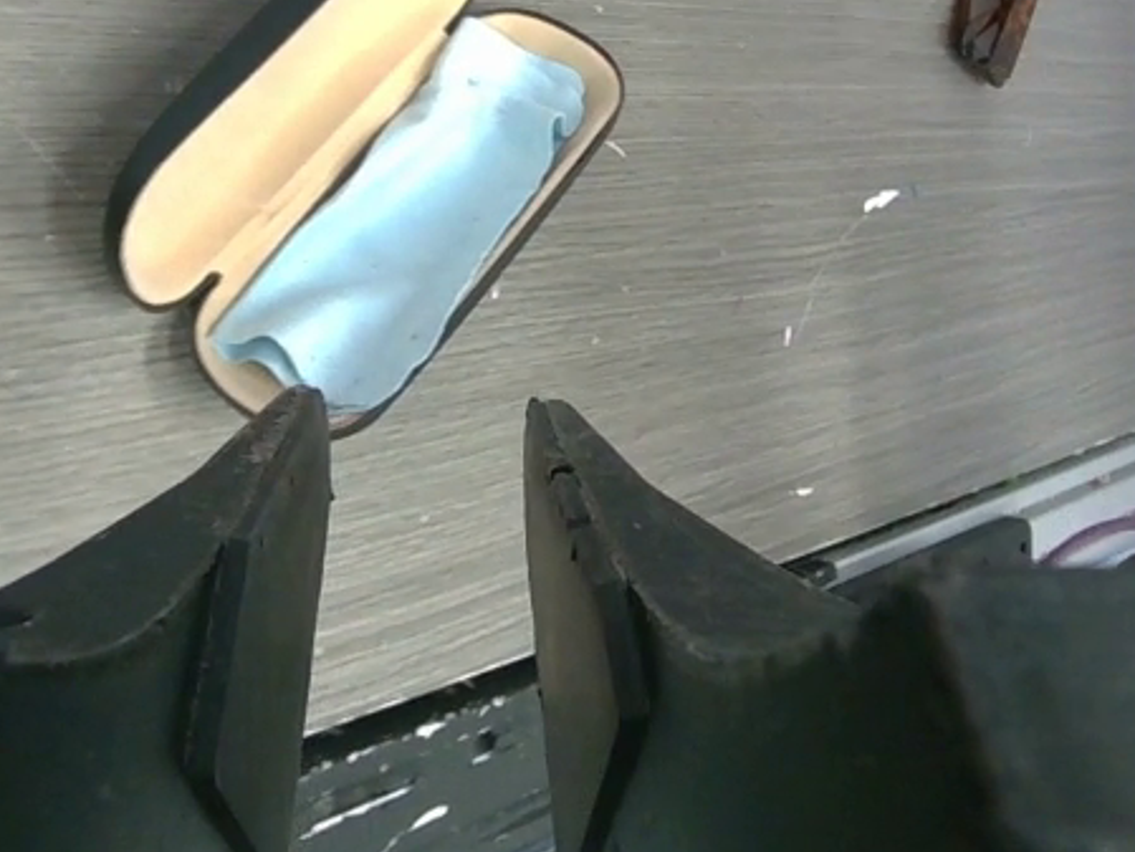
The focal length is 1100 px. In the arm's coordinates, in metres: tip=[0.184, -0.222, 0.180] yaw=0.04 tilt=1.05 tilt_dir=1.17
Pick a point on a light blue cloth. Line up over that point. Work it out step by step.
Light blue cloth: pixel (339, 314)
Spot straight below the gripper: (40, 378)
Offset right in the image ≈ 0.070 m
Offset up in the image ≈ 0.016 m
Image right, in the arm's axes = (cos(yaw), sin(yaw)) = (cos(0.04), sin(0.04)) = (0.999, 0.040)
Image up, in the arm's axes = (-sin(yaw), cos(yaw)) = (-0.040, 0.999)
Move = offset right × image right + offset up × image up = 0.070 × (0.999, 0.040) + 0.016 × (-0.040, 0.999) = (0.069, 0.019) m
Target = tip + move = (0.184, -0.222) + (0.069, 0.019) = (0.253, -0.203) m
Distance to move = √(0.069² + 0.019²) = 0.072 m
Already lined up (within 0.02 m)? 0.072 ≥ 0.02, so no
